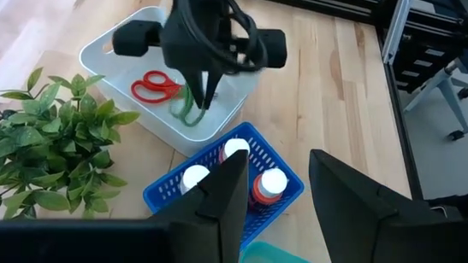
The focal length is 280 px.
What movement along the gripper's own three axes takes its tips to the blue basket at (x=161, y=193)?
Answer: 11.5 cm left, 13.3 cm down and 15.8 cm forward
Tell me the along-axis distance from the gripper's tips to the bottle at (x=269, y=186).
Answer: around 14.2 cm
Tell me if the white bin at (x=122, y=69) is further right than the fingers. (yes/no)
Answer: no
Should the jaws be shifted right to match up with the small red-handled scissors? (yes/no)
Answer: no
Along the approach direction, how far must the gripper still advance to reach the small red-handled scissors?
Answer: around 29.6 cm
